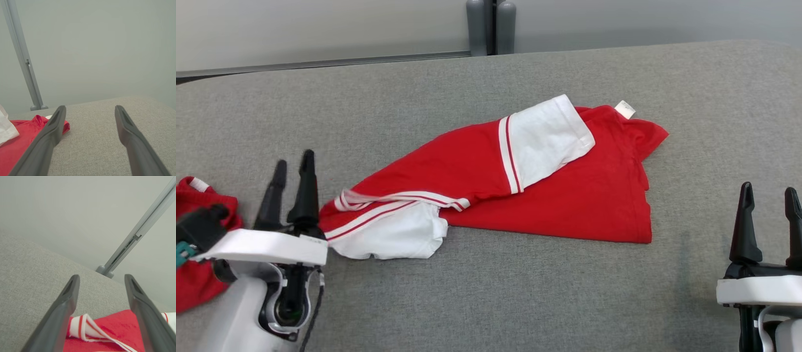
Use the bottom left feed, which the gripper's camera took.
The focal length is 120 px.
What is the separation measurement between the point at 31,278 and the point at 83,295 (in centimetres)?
10.4

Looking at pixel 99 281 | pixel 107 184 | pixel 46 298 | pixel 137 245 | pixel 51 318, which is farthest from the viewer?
pixel 137 245

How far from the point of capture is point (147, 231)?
22.15 inches

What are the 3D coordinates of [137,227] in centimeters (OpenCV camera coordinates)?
(24.8, -18.1, 56.9)

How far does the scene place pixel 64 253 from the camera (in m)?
0.67

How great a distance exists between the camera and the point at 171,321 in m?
0.25

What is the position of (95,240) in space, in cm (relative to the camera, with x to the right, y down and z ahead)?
(4.0, -11.9, 61.9)

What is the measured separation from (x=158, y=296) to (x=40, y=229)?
0.84m

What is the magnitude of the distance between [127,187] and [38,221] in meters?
0.42

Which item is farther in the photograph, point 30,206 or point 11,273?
point 30,206

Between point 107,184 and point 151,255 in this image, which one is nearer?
point 107,184

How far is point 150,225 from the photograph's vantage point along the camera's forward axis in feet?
1.80

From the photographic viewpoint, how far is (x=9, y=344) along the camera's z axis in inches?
5.40

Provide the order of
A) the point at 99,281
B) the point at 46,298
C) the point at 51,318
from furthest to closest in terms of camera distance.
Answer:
the point at 99,281 > the point at 46,298 > the point at 51,318

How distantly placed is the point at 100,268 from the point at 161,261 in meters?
0.36

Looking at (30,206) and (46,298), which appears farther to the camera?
(30,206)

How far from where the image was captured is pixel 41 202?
0.54m

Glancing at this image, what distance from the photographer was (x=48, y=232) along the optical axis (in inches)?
23.99

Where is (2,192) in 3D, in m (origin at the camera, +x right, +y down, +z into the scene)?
(-0.348, -0.293, 0.528)

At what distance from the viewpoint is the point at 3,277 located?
0.660ft

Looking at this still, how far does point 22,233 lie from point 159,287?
2.801 ft

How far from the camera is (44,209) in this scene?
554 millimetres

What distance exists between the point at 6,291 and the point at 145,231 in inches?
23.28
